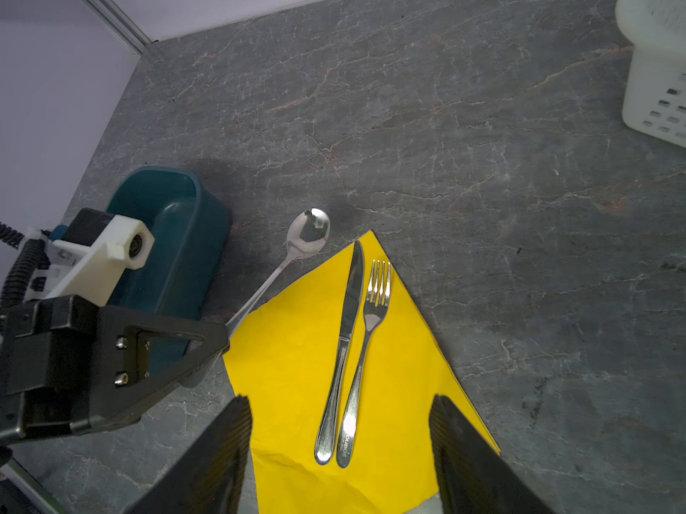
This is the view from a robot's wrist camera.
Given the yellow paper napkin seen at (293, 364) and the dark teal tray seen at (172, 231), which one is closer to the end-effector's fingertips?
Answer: the yellow paper napkin
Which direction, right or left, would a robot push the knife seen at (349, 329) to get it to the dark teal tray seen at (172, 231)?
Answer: left
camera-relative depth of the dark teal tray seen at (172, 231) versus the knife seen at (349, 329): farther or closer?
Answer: farther
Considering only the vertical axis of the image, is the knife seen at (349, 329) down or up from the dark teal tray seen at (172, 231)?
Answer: down
